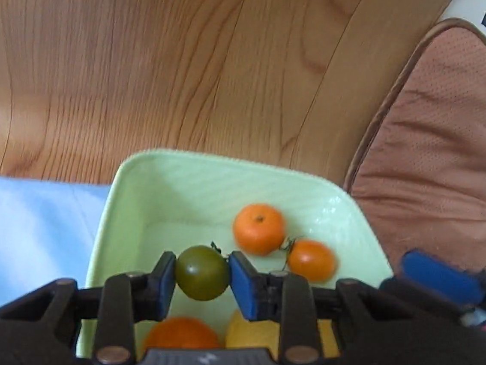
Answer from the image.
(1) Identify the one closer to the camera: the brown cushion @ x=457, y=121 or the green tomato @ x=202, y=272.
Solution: The green tomato
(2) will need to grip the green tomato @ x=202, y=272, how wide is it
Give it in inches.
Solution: About 1.0 in
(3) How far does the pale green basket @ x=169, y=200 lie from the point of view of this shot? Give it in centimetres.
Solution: About 22.8 cm
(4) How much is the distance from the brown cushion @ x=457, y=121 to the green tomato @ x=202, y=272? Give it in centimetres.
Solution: About 32.9 cm
